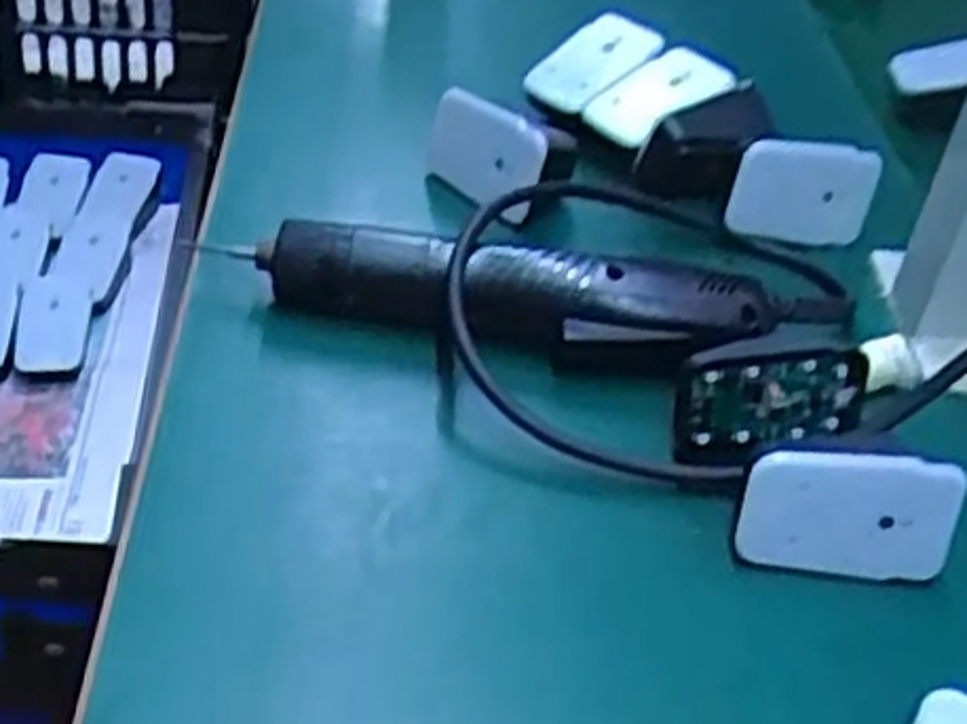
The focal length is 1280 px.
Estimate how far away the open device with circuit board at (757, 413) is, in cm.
47.0
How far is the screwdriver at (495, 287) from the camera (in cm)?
51.1
